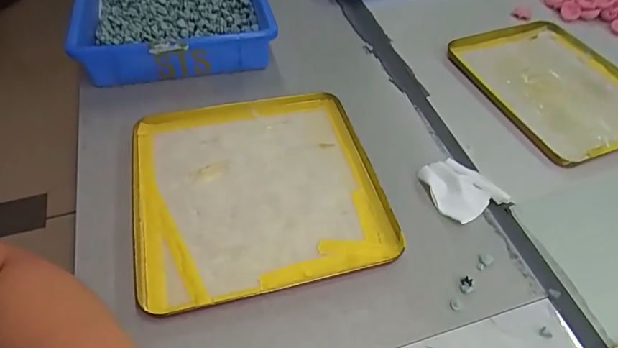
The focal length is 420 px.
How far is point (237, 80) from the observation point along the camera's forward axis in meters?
0.591

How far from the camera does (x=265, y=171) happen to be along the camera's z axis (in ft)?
1.508

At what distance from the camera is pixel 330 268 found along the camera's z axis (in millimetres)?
378

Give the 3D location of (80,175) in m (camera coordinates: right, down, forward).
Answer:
(-0.246, 0.001, 0.458)

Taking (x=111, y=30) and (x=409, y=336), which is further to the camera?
(x=111, y=30)

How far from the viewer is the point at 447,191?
1.431 ft

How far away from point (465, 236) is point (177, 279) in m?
0.274

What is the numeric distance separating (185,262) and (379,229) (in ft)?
0.610

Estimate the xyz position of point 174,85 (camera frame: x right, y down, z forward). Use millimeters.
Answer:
(-179, -118, 564)

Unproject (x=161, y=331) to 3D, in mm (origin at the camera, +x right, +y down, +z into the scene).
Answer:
(-122, 130, 346)

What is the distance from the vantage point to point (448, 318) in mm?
358

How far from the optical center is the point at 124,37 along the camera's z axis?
1.910ft

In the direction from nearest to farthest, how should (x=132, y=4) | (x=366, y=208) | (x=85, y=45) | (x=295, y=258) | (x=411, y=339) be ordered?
(x=411, y=339), (x=295, y=258), (x=366, y=208), (x=85, y=45), (x=132, y=4)

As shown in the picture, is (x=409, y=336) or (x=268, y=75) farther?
(x=268, y=75)

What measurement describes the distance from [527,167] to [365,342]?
25.9cm

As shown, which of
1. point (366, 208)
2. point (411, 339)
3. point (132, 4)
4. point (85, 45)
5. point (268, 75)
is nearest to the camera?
point (411, 339)

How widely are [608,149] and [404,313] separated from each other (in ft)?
1.077

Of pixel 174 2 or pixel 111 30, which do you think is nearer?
pixel 111 30

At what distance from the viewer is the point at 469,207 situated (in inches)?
16.83

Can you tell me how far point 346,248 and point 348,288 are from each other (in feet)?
0.123

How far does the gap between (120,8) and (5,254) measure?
17.87 inches

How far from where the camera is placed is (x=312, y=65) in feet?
2.795

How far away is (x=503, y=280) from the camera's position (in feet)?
1.253
